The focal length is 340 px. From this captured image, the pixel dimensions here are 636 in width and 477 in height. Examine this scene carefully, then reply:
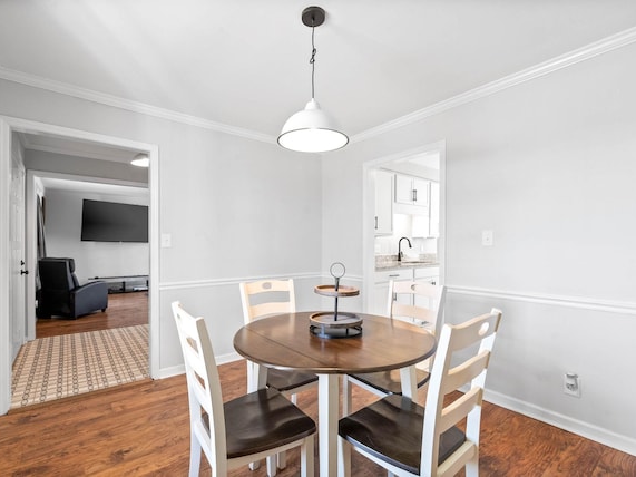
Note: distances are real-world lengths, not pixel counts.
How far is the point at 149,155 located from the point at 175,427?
215 centimetres

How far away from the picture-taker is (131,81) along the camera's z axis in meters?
2.42

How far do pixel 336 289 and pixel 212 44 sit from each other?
1.60 meters

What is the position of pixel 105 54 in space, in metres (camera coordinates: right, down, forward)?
(-1.32, -1.15, 2.06)

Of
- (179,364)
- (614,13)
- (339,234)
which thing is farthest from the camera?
(339,234)

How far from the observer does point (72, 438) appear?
1994mm

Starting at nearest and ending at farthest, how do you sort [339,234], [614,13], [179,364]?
1. [614,13]
2. [179,364]
3. [339,234]

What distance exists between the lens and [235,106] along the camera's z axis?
2862 mm

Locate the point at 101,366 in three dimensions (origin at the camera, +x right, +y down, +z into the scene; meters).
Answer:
(-2.06, 1.21, 3.15)

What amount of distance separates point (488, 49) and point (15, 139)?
12.9ft

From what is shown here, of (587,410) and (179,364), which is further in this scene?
(179,364)

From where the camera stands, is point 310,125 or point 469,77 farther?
point 469,77

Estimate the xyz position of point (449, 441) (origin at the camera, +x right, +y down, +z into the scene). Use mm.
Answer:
(482, 748, 1248)

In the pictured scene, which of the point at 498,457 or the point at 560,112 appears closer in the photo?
the point at 498,457

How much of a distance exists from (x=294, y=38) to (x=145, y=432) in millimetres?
2532

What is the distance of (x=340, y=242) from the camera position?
151 inches

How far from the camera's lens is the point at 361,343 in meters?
1.49

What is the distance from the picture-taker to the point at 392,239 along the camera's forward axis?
5.07 m

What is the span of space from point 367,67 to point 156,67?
4.61 feet

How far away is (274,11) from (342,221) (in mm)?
2362

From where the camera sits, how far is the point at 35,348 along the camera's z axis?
12.0ft

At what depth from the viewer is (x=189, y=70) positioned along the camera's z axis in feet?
7.45

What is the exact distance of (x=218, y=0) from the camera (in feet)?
5.31
